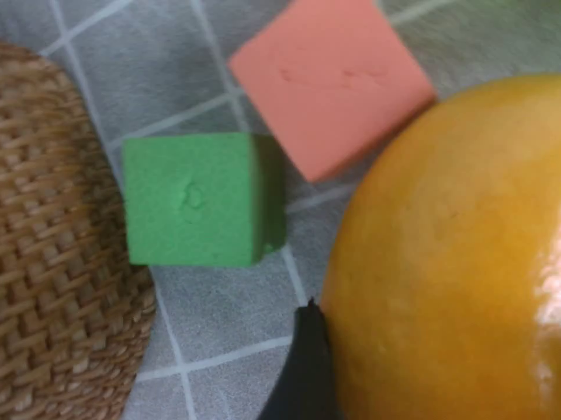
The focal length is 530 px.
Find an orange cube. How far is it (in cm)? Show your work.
Location: (329, 88)
Edge pixels: (265, 122), (394, 31)
Span in pixels = sqrt((394 - 265)**2 + (122 - 31)**2) = 158 px
True span ~ 3.3 cm
Distance from the camera = focal length * true span / span in pixels = 530 * 3.3 / 158 = 11.1 cm
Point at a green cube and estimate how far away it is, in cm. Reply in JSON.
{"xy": [194, 198], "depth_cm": 13.5}
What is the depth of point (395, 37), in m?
0.11
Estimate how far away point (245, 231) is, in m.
0.13
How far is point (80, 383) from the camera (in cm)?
15.2
